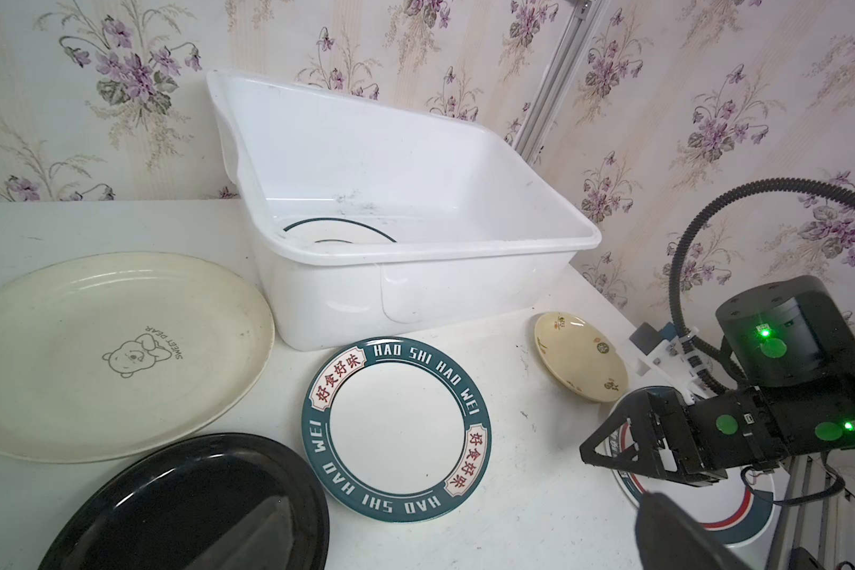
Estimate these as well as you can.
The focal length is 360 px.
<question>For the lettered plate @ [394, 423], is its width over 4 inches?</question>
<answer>yes</answer>
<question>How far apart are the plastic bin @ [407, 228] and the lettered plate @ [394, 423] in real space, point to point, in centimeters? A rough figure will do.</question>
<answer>33</answer>
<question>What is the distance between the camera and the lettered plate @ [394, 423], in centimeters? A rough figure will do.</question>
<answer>35</answer>
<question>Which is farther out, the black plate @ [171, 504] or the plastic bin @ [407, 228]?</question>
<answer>plastic bin</answer>
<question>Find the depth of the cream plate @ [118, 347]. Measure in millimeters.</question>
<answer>300</answer>
